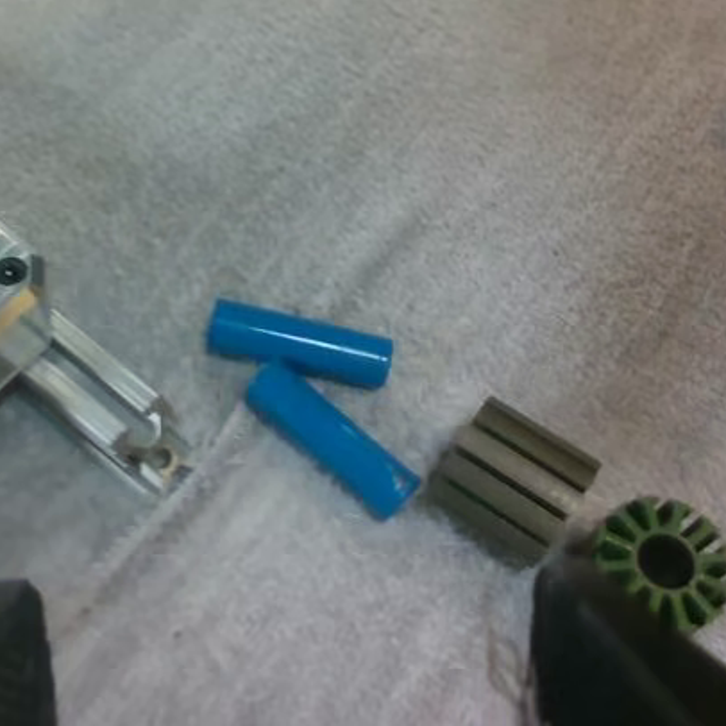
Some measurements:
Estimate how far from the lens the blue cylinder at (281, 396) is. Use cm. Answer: 36.5 cm
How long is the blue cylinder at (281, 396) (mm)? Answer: 64 mm
